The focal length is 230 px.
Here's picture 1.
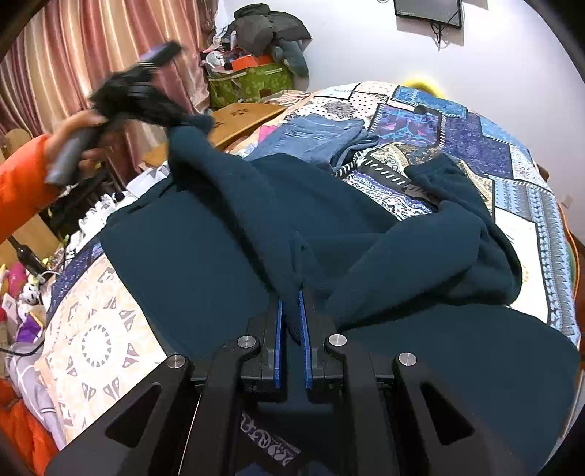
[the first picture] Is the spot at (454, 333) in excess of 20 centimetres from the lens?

no

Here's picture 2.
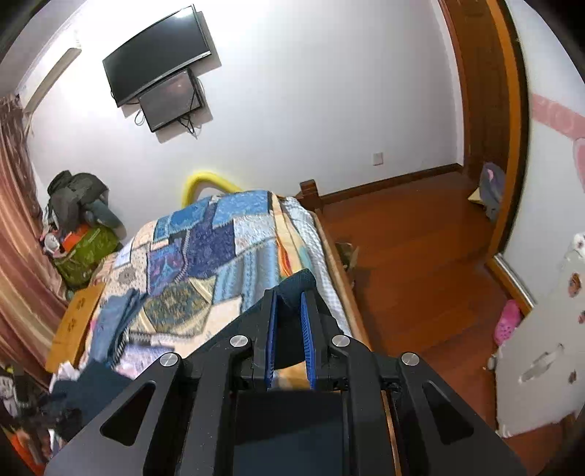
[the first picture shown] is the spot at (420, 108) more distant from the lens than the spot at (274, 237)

yes

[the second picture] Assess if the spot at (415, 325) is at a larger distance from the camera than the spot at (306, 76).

no

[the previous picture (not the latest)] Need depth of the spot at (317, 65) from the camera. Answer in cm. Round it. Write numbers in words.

one hundred thirty centimetres

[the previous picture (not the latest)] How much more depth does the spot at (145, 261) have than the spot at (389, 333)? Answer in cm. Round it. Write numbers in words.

three centimetres

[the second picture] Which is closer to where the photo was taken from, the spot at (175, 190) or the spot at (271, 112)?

the spot at (271, 112)

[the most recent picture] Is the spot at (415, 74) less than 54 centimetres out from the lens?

no

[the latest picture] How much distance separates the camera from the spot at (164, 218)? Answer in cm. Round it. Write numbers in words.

eighty-eight centimetres

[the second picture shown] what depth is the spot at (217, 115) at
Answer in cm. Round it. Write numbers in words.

one hundred twenty-three centimetres

